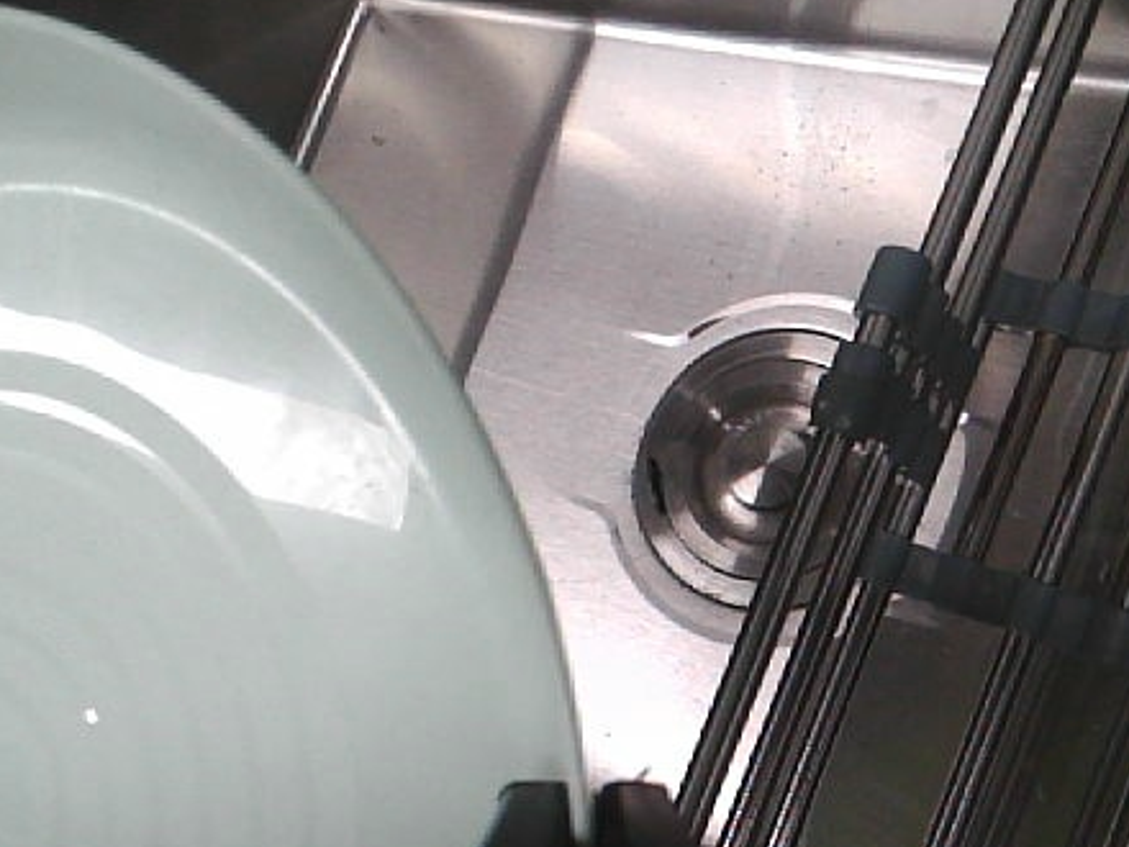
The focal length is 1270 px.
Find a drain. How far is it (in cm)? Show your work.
Position in the image: (724, 442)
Endpoints: (683, 584), (758, 333)
Size in the image = √((758 − 683)² + (584 − 333)²) = 262 px
Actual size ≈ 10.3 cm
Distance from the camera = focal length × actual size / size in the image = 1270 × 10.3 / 262 = 49.9 cm
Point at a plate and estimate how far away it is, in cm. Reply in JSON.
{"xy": [165, 655], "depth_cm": 13.8}
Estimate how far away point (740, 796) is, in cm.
30.7
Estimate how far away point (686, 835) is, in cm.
10.4
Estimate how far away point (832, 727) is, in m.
0.32
